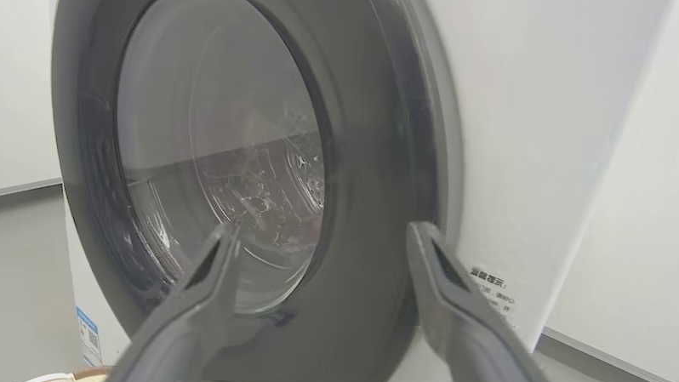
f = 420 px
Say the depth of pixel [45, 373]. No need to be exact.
65 centimeters
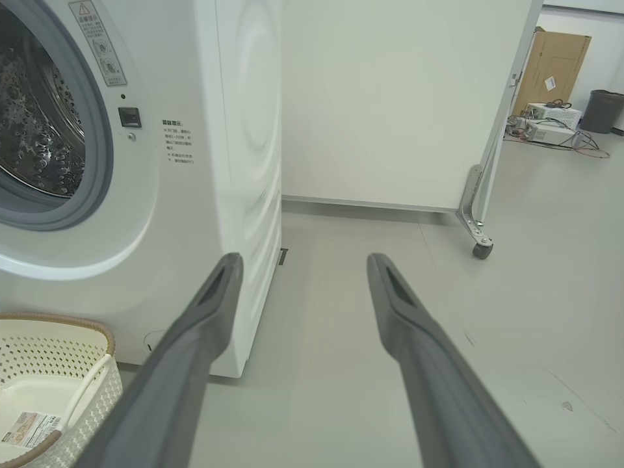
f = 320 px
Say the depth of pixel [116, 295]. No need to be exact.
46 centimeters
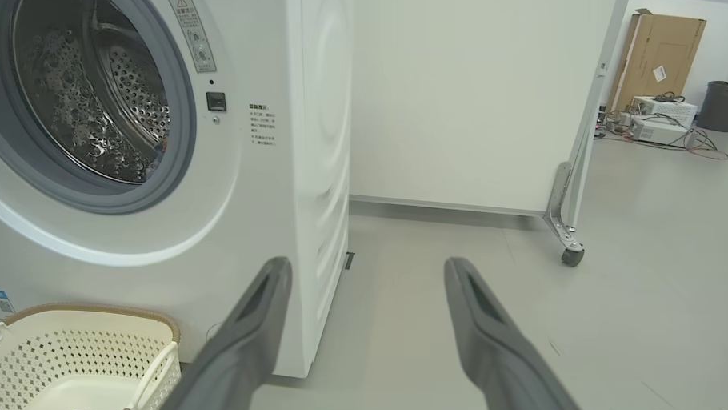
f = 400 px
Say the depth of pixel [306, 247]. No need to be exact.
55 centimeters
